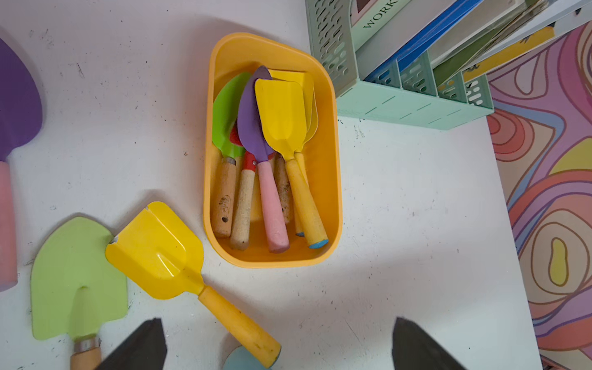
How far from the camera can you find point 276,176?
357 mm

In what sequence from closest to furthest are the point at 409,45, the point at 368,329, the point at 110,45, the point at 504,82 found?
1. the point at 110,45
2. the point at 409,45
3. the point at 368,329
4. the point at 504,82

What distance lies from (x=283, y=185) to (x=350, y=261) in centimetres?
15.3

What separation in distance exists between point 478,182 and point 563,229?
202 millimetres

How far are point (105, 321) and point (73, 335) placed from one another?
2.5cm

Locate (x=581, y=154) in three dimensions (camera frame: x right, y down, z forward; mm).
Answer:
(577, -60, 606)

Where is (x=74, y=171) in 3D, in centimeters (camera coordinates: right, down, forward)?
(-22.1, -1.3, 25.9)

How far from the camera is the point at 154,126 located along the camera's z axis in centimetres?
30.4

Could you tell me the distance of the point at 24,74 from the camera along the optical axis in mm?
245

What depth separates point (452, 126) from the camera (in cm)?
57.2

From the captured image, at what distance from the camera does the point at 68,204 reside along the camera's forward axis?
0.827 feet

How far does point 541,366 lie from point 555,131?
464 millimetres

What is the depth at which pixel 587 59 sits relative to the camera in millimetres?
595

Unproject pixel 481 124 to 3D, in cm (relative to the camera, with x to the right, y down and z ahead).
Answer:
(42.3, -13.1, 66.9)

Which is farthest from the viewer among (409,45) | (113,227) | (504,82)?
(504,82)

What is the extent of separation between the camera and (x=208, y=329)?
299 millimetres

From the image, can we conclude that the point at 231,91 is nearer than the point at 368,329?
Yes

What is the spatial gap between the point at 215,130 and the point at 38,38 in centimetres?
19.5

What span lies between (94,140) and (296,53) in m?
0.248

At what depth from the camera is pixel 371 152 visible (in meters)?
0.474

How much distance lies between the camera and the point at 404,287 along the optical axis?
0.456 meters

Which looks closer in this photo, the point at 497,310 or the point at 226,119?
the point at 226,119

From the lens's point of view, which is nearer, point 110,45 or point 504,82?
point 110,45
